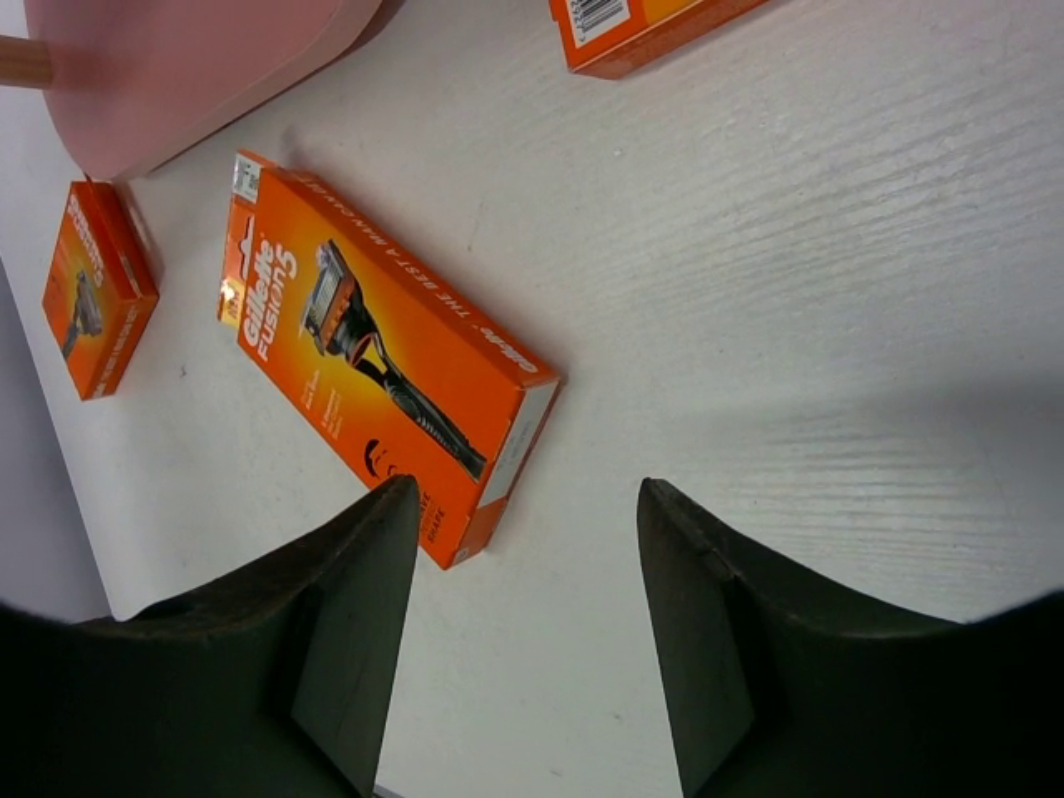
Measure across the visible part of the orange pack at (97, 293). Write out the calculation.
Physical span ≈ 12.4 cm
Endpoints: (65, 209), (125, 365)
Span in the image = sqrt((125 - 65)^2 + (365 - 209)^2) = 167 px
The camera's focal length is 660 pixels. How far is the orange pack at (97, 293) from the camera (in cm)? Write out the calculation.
Distance = focal length * physical span / span in the image = 660 * 12.4 / 167 = 49.0 cm
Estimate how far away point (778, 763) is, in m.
0.067
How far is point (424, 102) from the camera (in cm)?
25.4
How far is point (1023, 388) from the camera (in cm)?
15.1
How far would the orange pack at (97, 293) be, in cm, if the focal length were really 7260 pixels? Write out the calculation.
Distance = focal length * physical span / span in the image = 7260 * 12.4 / 167 = 539.1 cm
